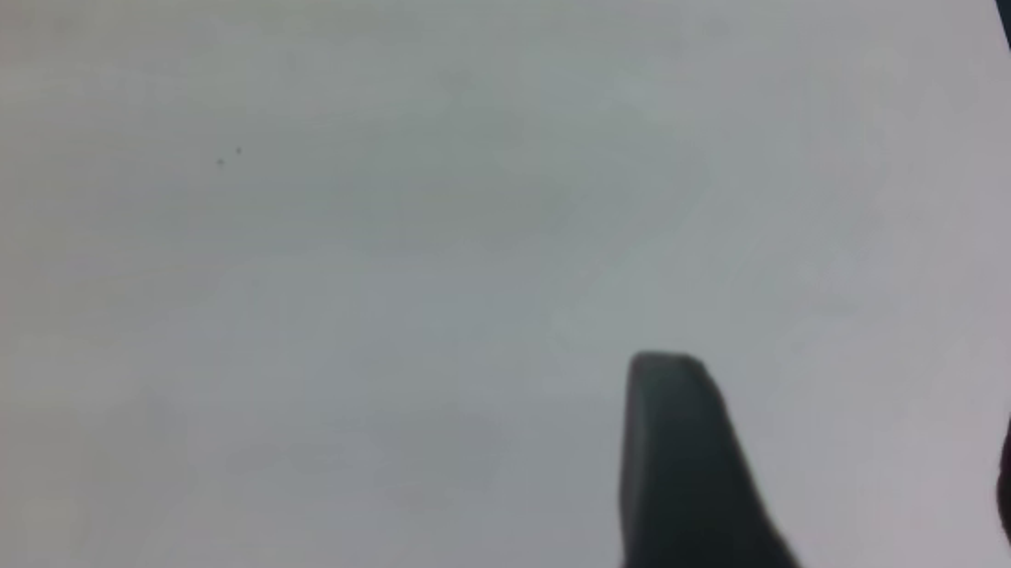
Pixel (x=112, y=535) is 0.0 cm above the table.
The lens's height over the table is 42.2 cm.
